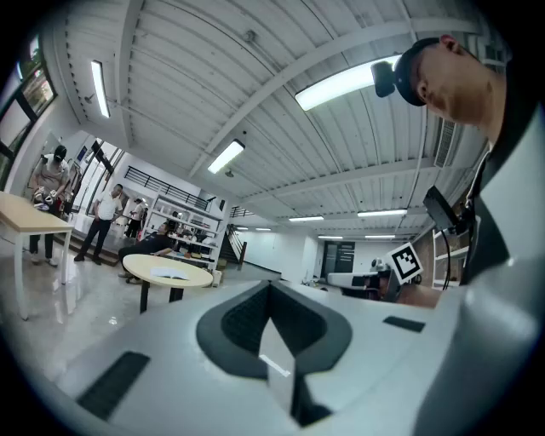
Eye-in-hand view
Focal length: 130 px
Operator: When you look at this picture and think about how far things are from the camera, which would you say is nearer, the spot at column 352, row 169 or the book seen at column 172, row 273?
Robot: book seen at column 172, row 273
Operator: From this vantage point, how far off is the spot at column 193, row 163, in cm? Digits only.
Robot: 285.4
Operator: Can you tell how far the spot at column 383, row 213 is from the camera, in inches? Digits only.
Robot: 95.0
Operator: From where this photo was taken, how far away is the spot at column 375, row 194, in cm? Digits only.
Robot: 246.5
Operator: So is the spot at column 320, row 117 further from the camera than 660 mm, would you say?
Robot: Yes.
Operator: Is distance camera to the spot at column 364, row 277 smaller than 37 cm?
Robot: Yes.
